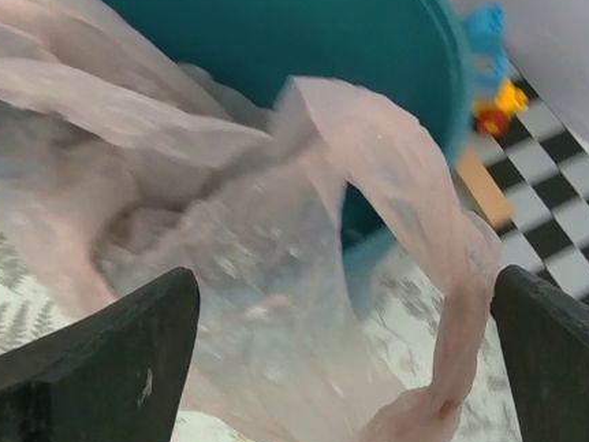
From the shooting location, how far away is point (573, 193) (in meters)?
0.514

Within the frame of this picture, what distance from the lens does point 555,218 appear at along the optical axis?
50.3 centimetres

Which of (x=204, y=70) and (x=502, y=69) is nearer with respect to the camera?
(x=204, y=70)

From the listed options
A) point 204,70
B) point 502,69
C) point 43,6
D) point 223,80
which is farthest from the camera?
point 502,69

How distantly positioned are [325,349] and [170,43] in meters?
0.247

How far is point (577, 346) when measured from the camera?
0.092m

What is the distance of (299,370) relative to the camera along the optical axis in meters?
0.244

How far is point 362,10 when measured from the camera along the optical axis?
1.167ft

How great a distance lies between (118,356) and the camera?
0.102 metres

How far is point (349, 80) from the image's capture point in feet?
1.292

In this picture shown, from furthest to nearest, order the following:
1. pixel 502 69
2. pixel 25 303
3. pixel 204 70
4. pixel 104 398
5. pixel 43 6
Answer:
pixel 25 303 → pixel 502 69 → pixel 204 70 → pixel 43 6 → pixel 104 398

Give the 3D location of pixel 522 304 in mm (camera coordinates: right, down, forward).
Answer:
(49, 18, 122)

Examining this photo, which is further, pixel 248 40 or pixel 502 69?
pixel 502 69

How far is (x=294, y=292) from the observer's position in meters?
0.243

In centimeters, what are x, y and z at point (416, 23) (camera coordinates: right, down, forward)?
(6.8, -11.0, 32.3)

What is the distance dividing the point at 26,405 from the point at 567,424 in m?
0.083

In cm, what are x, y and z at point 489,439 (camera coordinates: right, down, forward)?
(15.6, 17.5, 46.3)

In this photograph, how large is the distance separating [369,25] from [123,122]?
0.176 metres

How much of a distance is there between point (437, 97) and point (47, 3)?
202mm

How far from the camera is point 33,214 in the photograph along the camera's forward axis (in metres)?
0.253

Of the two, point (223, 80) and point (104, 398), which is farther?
point (223, 80)

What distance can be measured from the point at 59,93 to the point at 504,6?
0.449 m

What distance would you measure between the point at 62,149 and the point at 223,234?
3.65 inches
